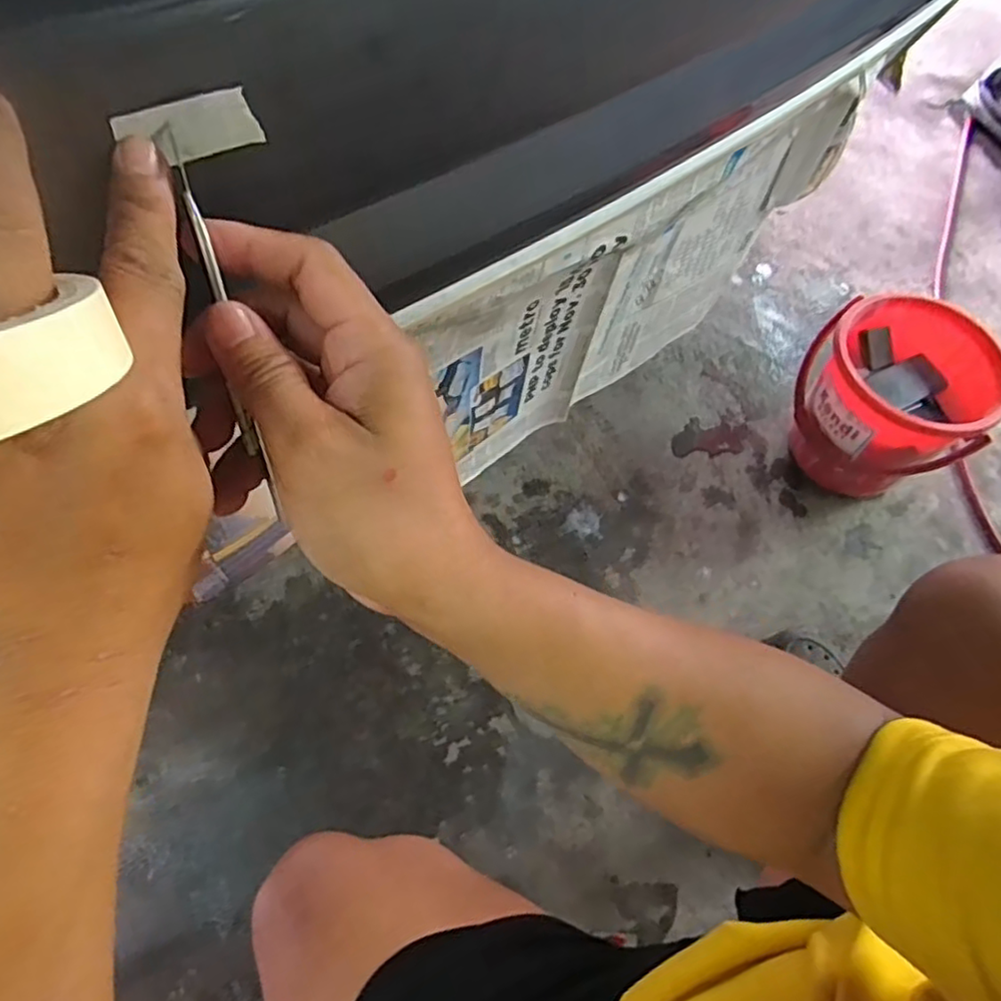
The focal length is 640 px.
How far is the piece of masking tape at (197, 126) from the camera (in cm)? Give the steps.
Edge pixels: (114, 139), (248, 103)
Physical size ≈ 4.5 cm
Size in pixels = √((248 - 114)² + (139 - 103)²) = 139 px
Distance from the camera = focal length · physical size / size in pixels = 640 · 4.5 / 139 = 20.7 cm
